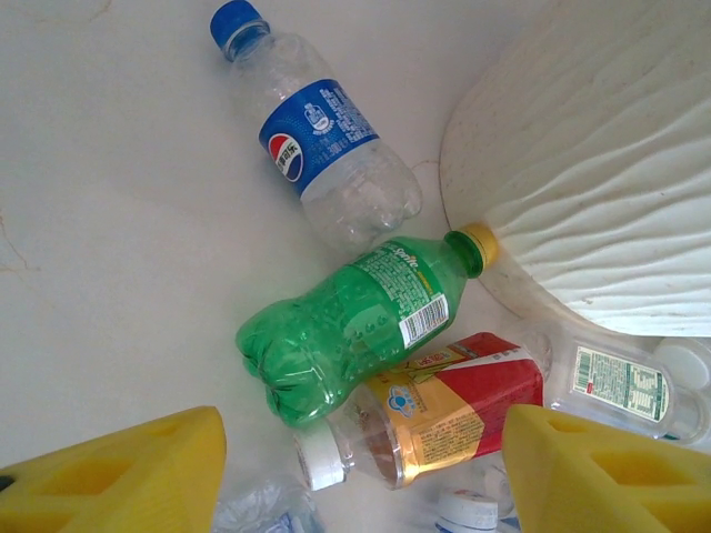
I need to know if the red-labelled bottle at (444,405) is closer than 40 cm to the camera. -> Yes
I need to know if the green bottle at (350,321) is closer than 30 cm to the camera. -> Yes
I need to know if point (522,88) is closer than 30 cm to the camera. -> Yes
